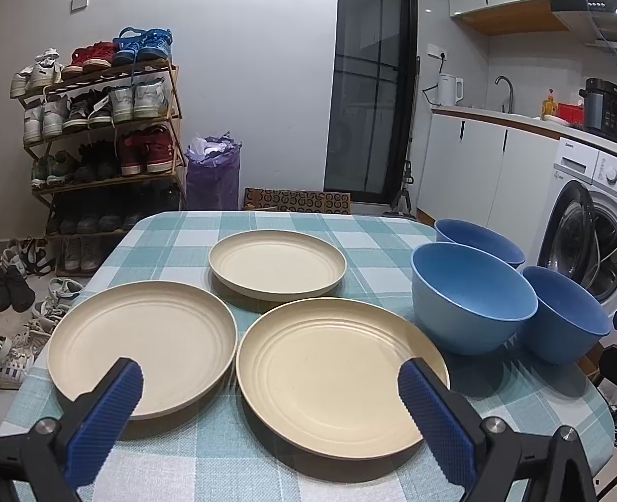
Tell me if the spot at pixel 469,164 is farther away than the shoe rack located at 101,139. Return JSON. Answer: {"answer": true}
depth of the table located at 253,497
Give it in cm. Return JSON. Answer: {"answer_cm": 15.6}
Is the spot at pixel 47,154 farther from the camera than the spot at pixel 395,115, or is it the other way around? Return JSON. Answer: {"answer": "spot at pixel 395,115"}
how far apart the shoe rack located at 101,139 and the table located at 253,497
Give it in cm. Return JSON. Answer: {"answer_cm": 133.9}
